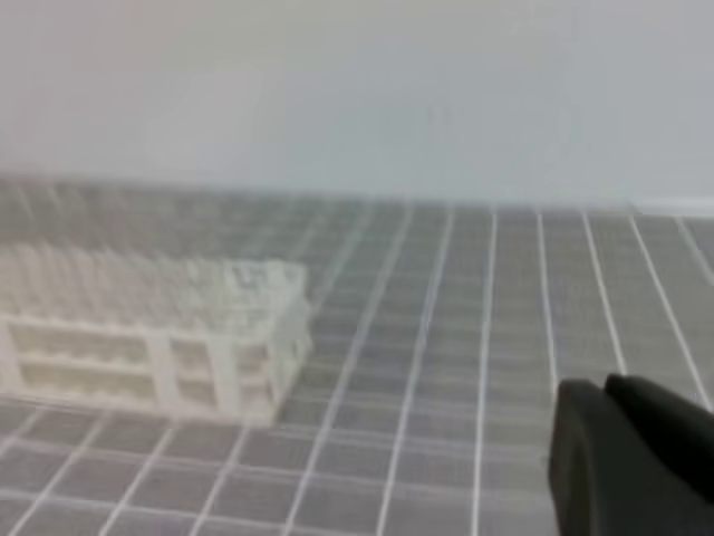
The spot at 538,111 or the spot at 322,383, which one's closer? Answer: the spot at 322,383
Estimate, in the real 3D scene, the distance from the spot at 399,333 to the spot at 142,516. Round it. Answer: about 23 centimeters
I need the depth offset of the spot at 399,333 relative to the spot at 142,516, please. Round it. Answer: about 15 centimeters
Need depth of the spot at 326,287 from the camera. Round it. Answer: about 59 centimeters
In this image, is the spot at 243,491 over 17 centimeters away from the camera? (yes/no) Answer: yes
Measure the spot at 319,69 to the spot at 322,383, straight line. Round it. Answer: about 42 centimeters
